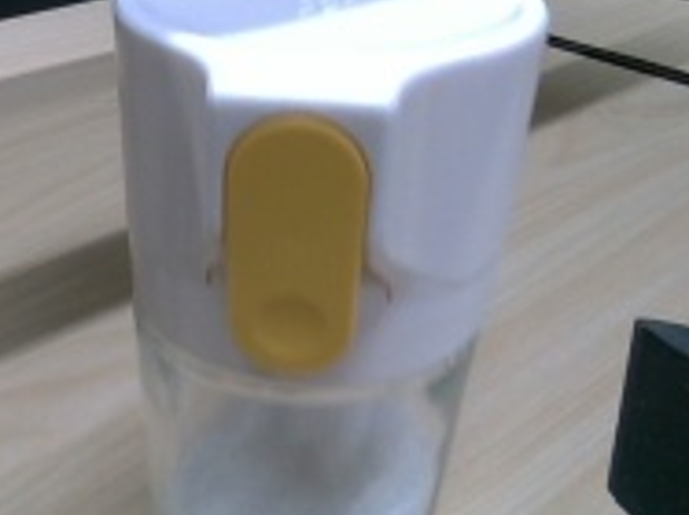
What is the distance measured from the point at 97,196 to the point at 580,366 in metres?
0.252

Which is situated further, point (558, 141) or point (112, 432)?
point (558, 141)

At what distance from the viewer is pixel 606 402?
12.49 inches

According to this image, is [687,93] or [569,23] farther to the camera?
[569,23]

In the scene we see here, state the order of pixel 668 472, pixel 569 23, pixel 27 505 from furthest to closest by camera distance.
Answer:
pixel 569 23 → pixel 27 505 → pixel 668 472

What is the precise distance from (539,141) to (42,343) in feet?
1.092

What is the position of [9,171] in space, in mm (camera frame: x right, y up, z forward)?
(-191, 50, 435)

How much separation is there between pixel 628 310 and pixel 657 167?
6.25 inches

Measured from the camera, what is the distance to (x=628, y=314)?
369mm

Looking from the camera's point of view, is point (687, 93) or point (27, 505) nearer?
point (27, 505)

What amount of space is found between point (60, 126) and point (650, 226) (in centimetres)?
34.4

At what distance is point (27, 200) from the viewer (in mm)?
410

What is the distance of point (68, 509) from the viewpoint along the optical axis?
245mm

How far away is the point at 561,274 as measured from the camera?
391mm

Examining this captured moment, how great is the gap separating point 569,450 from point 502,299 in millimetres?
90

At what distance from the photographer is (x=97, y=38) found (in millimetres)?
638

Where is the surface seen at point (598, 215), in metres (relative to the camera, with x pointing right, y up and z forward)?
(0.129, 0.021, 0.442)

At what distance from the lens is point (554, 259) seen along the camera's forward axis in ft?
1.322

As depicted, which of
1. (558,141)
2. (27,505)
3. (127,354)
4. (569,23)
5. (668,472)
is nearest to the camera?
(668,472)

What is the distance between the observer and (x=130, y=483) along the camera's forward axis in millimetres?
257

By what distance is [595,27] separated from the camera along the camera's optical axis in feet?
2.379

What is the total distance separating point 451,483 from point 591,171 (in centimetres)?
26.7

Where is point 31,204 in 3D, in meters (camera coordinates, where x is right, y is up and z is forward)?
(-0.166, 0.029, 0.406)
